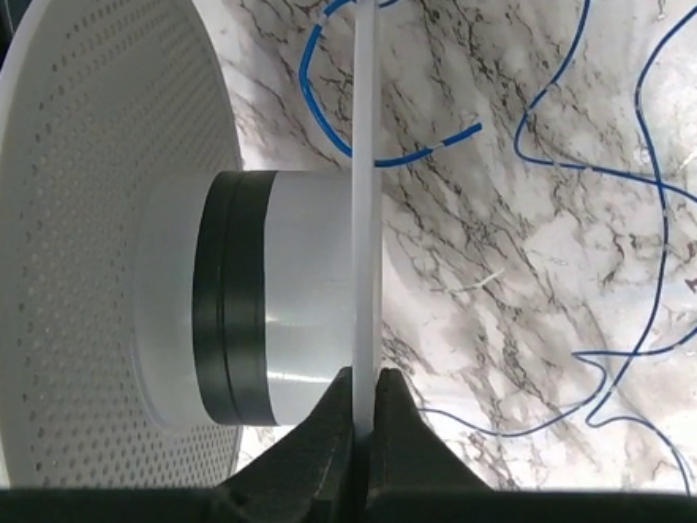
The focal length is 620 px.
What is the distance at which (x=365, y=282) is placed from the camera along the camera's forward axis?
4.33 inches

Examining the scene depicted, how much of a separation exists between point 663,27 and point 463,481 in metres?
0.185

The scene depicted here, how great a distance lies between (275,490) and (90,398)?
0.076 m

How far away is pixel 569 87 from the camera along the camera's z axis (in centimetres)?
22.6

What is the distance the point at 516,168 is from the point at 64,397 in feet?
0.630

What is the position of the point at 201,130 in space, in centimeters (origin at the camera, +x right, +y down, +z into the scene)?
(-4.5, -4.1, 20.0)

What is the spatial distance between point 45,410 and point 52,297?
0.070 feet

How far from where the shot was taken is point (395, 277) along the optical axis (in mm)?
321

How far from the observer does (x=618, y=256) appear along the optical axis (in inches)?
10.06

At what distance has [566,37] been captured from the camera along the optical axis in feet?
0.714

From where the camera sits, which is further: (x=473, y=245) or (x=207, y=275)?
(x=473, y=245)

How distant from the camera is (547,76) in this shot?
22.8cm

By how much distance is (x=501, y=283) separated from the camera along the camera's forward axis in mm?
292

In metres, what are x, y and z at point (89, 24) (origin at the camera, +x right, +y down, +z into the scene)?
(-0.054, -0.050, 0.138)

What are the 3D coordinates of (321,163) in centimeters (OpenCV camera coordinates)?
(-1.2, -4.6, 30.1)

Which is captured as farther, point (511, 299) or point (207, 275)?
point (511, 299)

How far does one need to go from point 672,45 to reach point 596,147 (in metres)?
0.044

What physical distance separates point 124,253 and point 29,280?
0.035 metres

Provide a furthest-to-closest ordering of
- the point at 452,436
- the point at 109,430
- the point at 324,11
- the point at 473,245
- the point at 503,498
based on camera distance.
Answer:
the point at 452,436 → the point at 473,245 → the point at 324,11 → the point at 109,430 → the point at 503,498

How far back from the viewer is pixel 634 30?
206 mm

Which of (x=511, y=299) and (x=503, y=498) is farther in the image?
(x=511, y=299)

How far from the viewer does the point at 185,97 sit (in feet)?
0.619

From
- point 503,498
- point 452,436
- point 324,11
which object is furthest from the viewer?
point 452,436
